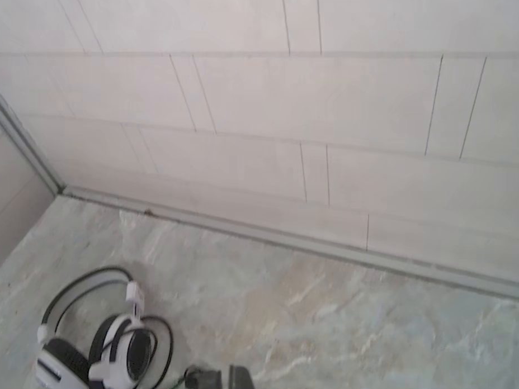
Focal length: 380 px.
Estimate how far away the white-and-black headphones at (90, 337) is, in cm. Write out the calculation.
Real size ≈ 14.6 cm
Endpoints: (41, 348), (145, 326)
Apparent size = √((145 - 41)² + (348 - 326)²) = 106 px
Distance from the camera = focal length × real size / apparent size = 380 × 14.6 / 106 = 52.3 cm
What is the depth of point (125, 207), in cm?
83.4
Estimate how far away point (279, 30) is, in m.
0.435
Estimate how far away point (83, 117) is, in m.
0.725
